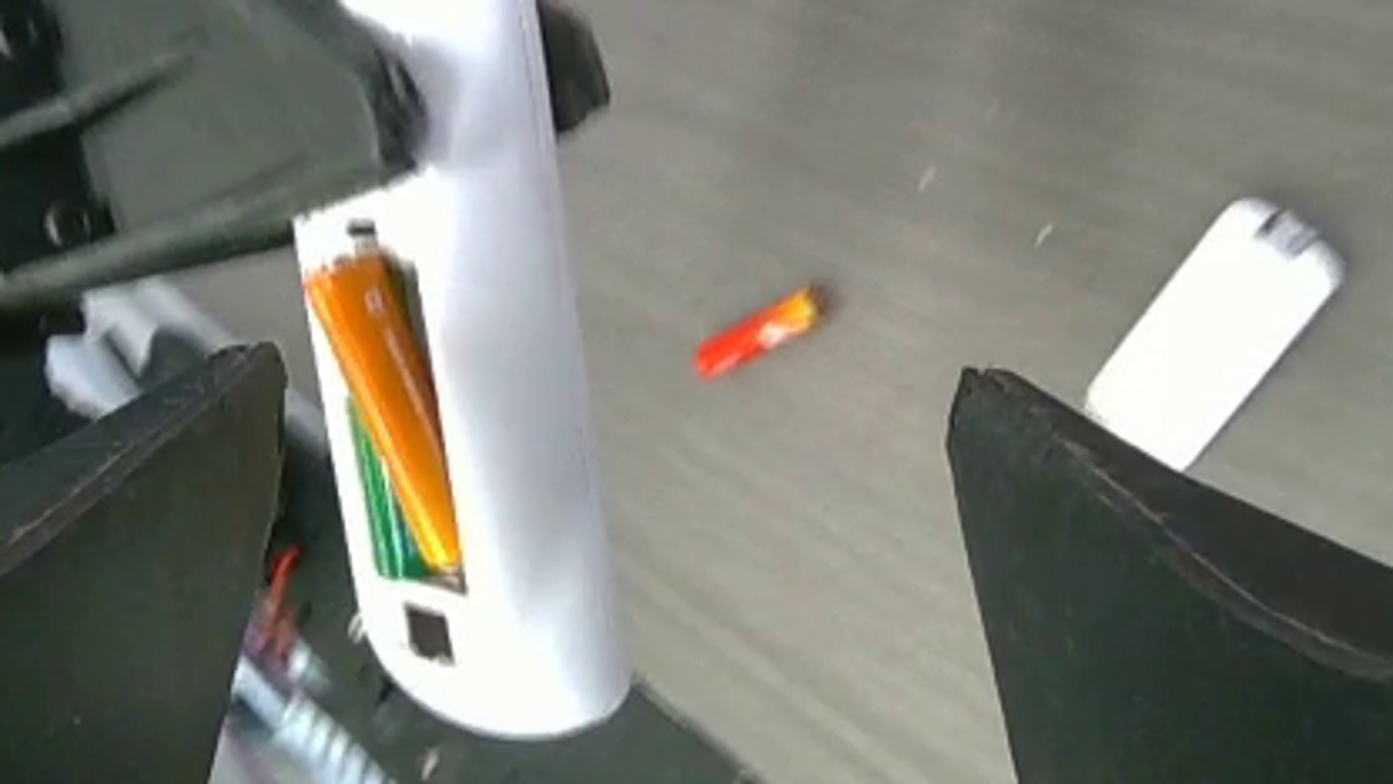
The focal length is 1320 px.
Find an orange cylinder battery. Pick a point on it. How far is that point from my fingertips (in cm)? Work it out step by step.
Where the fingertips would meet: at (613, 385), depth ≈ 14.9 cm
Orange cylinder battery: at (353, 296), depth ≈ 16.7 cm
Forward = object depth − fingertip depth = 16.7 − 14.9 = 1.8 cm
Right of the fingertips ≈ -3.3 cm
Down from the fingertips ≈ -0.9 cm
Distance = √(forward² + right² + down²) = √(1.8² + (-3.3)² + (-0.9)²) = 3.9 cm
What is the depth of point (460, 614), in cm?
17.2
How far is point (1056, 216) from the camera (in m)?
0.309
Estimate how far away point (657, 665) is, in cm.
39.0
